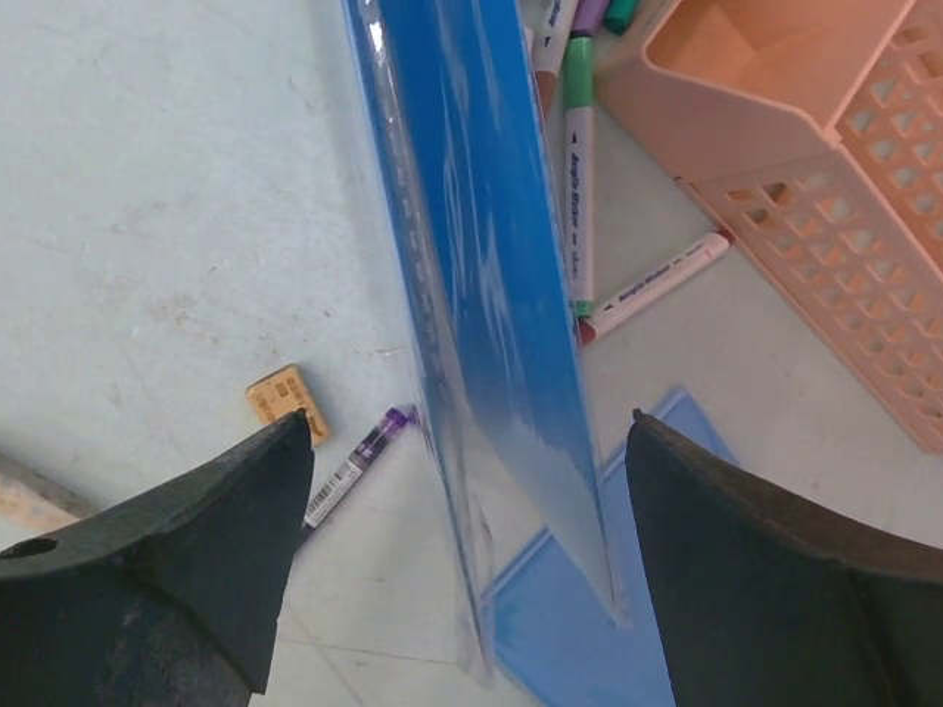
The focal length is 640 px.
### Horizontal alignment with the purple pen seen at (352,464) requires moving which way, left or right?
For the purple pen seen at (352,464), it's left.

### Tell me how much farther the gripper must advance to line up with the purple pen seen at (352,464).
50 millimetres more.

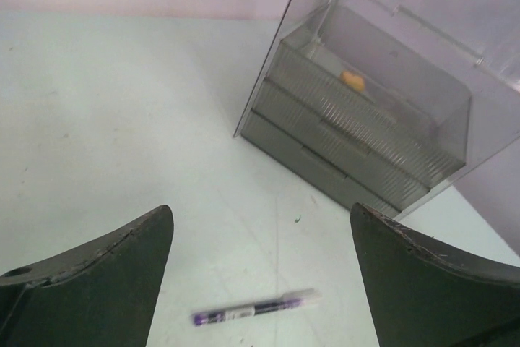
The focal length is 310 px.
### Tell me how much farther the gripper must advance to line up with the purple pen.
10 millimetres more.

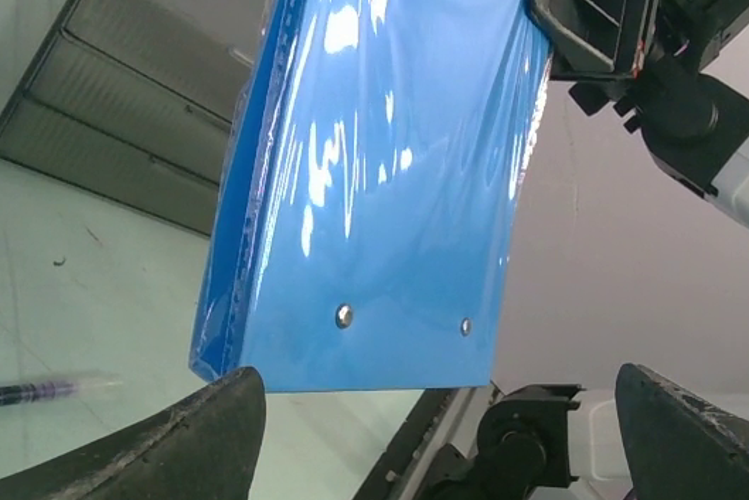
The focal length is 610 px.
### Tell me how much farther the gripper must advance to line up with the hanging folder seen at (387,180).
78 millimetres more.

